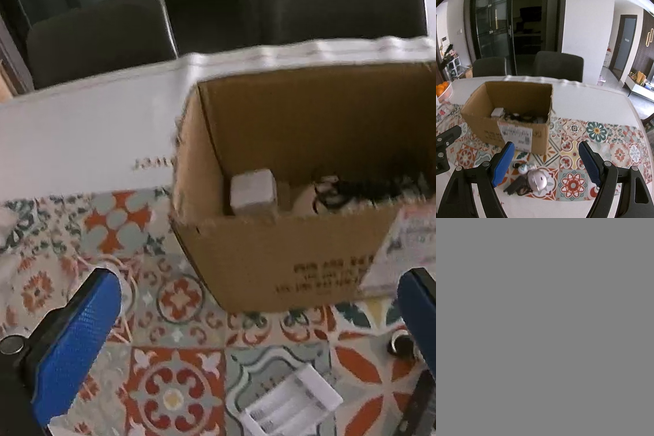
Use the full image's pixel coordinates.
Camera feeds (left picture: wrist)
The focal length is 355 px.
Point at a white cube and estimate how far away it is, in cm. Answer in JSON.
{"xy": [253, 189], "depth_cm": 35.4}
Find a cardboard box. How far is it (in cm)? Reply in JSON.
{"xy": [344, 243], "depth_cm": 21.1}
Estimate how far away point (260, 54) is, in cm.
58.9
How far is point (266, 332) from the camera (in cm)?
29.7
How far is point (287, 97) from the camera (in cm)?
30.4
